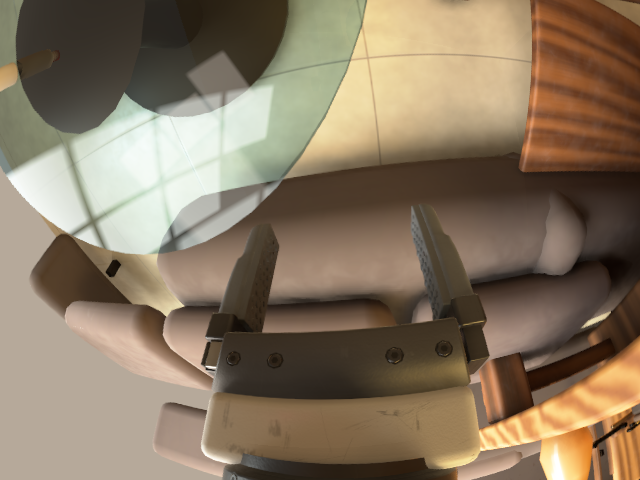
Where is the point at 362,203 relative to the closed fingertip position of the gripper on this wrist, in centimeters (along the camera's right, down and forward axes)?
(6.9, -6.2, 36.0)

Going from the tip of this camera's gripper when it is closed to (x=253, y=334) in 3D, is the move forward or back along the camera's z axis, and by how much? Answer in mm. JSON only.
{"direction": "back", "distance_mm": 57}

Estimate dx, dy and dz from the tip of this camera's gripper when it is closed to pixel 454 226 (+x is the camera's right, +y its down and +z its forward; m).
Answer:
(0.231, -0.018, 0.303)

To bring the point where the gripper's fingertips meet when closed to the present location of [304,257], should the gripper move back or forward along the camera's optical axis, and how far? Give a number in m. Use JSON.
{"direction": "forward", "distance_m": 0.349}

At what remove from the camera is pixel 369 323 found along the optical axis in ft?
1.498

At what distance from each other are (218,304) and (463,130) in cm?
84.1

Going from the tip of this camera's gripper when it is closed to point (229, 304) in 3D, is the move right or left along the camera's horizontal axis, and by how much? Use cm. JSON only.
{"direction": "left", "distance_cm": 4.5}

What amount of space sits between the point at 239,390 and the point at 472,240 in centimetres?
47.4

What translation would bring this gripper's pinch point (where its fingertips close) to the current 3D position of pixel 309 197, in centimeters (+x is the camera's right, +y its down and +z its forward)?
(-3.2, -8.1, 41.0)

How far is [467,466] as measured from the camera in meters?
0.605

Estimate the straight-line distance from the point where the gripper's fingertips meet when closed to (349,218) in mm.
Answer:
352

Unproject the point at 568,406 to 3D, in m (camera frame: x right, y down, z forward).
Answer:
(0.300, 0.201, 0.170)

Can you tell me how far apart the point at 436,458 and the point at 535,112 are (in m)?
0.615

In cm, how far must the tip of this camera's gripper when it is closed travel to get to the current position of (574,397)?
34.5

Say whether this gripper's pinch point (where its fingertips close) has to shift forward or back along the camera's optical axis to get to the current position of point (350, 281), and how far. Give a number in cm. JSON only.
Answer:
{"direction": "forward", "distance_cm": 36.0}

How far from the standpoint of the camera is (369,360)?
6.1 cm

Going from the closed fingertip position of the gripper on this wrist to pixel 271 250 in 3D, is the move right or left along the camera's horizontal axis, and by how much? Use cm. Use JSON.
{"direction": "left", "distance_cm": 3.4}

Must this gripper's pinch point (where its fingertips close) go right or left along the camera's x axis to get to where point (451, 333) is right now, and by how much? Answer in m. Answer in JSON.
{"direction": "right", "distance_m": 0.024}

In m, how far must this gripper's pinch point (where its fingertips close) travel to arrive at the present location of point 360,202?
0.375

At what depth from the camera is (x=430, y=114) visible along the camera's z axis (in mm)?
661
